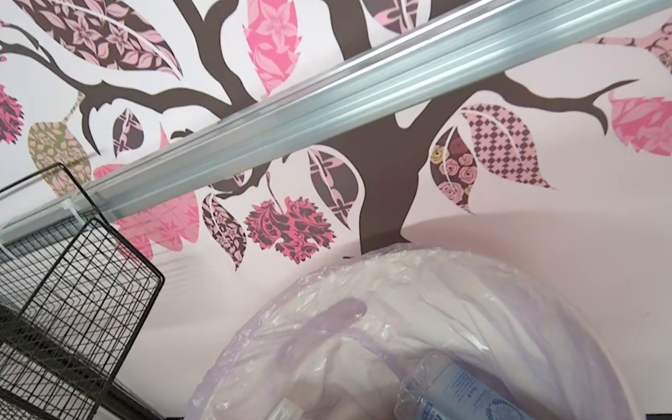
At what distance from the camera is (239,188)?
0.39 meters

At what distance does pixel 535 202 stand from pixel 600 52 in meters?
0.11

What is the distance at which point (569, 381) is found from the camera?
27.4cm

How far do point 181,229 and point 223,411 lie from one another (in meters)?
0.19

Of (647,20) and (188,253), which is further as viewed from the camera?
(188,253)

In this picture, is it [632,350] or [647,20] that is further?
[632,350]

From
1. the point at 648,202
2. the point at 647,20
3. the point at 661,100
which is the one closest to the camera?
the point at 647,20

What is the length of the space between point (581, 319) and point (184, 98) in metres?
0.29

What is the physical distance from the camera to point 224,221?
0.42 meters

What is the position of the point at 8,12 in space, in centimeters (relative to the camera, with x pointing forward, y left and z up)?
(31.1, 23.0, 12.7)

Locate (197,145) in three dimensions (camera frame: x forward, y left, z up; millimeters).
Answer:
(324, 104, 43)

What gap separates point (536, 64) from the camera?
0.923 feet

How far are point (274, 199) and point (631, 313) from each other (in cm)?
33.4

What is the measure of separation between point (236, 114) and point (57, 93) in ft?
0.50

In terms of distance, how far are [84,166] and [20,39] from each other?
109 mm

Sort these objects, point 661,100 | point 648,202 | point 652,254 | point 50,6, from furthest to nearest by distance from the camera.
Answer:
point 652,254 > point 648,202 > point 50,6 > point 661,100

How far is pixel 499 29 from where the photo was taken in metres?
0.23

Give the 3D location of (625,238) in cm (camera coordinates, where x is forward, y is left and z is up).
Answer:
(35.0, -22.6, -2.3)

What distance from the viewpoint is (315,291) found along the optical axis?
34.0cm

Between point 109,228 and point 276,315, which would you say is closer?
point 276,315

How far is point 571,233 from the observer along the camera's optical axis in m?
0.36

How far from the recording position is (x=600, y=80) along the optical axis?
11.07 inches

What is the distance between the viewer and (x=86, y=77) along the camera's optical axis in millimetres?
337
